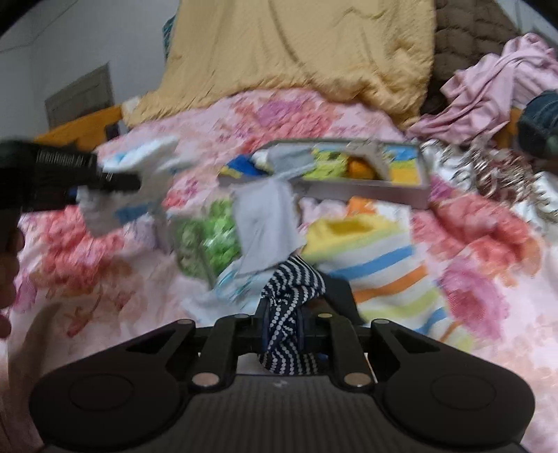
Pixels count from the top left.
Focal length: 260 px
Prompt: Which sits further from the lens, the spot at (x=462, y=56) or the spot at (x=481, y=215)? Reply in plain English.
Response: That would be the spot at (x=462, y=56).

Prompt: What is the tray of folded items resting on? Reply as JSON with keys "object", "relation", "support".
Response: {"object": "tray", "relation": "on", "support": "bed"}

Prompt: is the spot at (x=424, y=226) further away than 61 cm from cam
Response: No

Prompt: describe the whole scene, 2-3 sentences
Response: A bed covered with a pink and white floral sheet has a loose pile of cloths in the middle, including grey, green and striped pieces, with a tray of folded items behind them. A yellowish cloth hangs at the far end of the bed, and more fabric is bunched up on the right. Black gripper parts fill the bottom of the view, and another dark device with a hand near it comes in from the left holding a pale cloth.

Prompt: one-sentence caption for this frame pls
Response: A black gripper reaches over a bed with a floral sheet, where various cloths are scattered in front of a tray of folded items.

